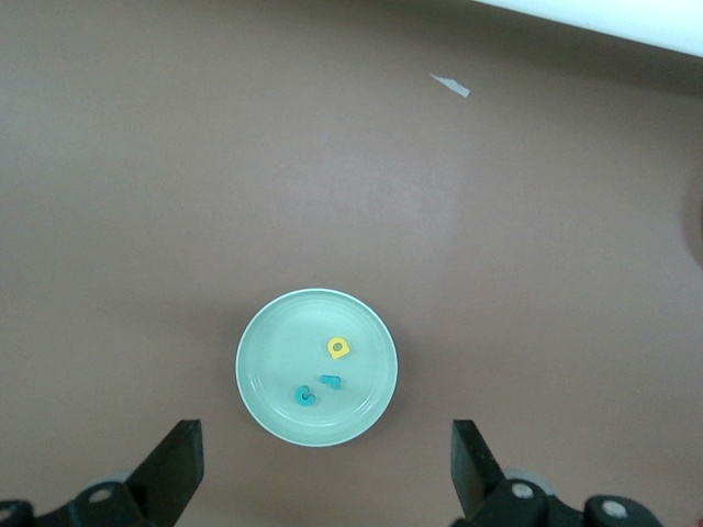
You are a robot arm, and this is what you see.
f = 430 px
Query: Find the distance between the spot at x=350, y=199 and the camera. (Unit: cm)
Result: 53.5
Query: distance from the spot at x=415, y=435 to the spot at x=413, y=49 (cm)?
Result: 48.9
Query: Estimate the distance between the camera and the spot at x=286, y=467. (Unit: cm)
Result: 55.0
Query: Can you tell how far the spot at x=413, y=49 is from the camera (cm)?
Result: 52.4
Query: The spot at x=583, y=270 from the spot at x=350, y=199, distance (cm)?
Result: 31.3
Query: Estimate the distance that separates the spot at x=399, y=155 and the spot at x=115, y=400. (Unit: cm)
Result: 47.8
Query: Let me know whether the spot at x=399, y=155 is farther from the camera than 70 centimetres. Return a boolean.
Result: false
